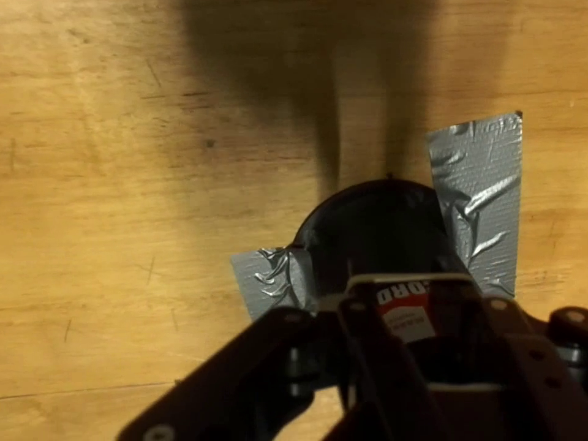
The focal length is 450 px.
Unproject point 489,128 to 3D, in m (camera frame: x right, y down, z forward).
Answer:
(0.099, -0.047, 0.223)

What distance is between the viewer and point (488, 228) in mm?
253

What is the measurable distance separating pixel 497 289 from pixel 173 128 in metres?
0.214

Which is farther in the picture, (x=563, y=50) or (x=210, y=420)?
(x=563, y=50)

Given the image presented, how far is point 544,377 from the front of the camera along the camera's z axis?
0.282 ft

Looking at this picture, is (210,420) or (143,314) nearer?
(210,420)

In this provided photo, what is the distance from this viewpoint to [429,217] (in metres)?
0.229

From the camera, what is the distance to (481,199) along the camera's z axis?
24.4cm

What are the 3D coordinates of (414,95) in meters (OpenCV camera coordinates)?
(0.058, -0.060, 0.213)

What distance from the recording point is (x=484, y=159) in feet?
0.761

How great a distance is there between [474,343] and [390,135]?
0.136 m

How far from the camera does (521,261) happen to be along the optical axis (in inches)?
10.63

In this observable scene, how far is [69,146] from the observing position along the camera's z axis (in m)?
0.219

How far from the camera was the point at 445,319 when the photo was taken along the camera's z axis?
0.131 meters

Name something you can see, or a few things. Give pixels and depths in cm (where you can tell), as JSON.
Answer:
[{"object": "rubber band", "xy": [414, 277]}, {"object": "red-and-white label", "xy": [414, 321], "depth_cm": 13.4}]

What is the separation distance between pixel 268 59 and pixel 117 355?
8.20 inches

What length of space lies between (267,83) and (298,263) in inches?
4.01
